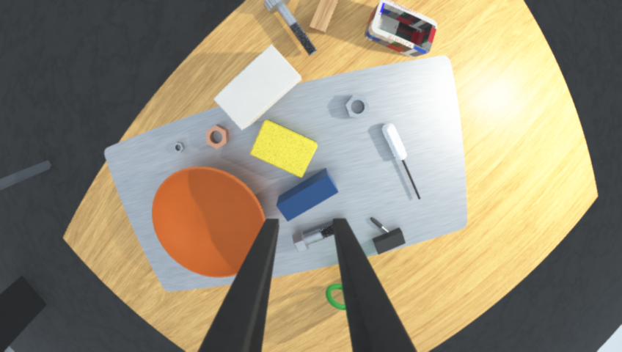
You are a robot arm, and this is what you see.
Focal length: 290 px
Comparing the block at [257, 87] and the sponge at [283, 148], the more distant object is the sponge.
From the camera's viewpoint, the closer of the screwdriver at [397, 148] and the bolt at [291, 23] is the bolt.
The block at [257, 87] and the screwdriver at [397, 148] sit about 22.6 cm from each other.
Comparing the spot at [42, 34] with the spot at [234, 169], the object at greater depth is the spot at [42, 34].
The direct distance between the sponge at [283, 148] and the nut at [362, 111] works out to 12.9 cm.
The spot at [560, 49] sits 94.4 cm from the camera.
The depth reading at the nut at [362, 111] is 41.1 cm.
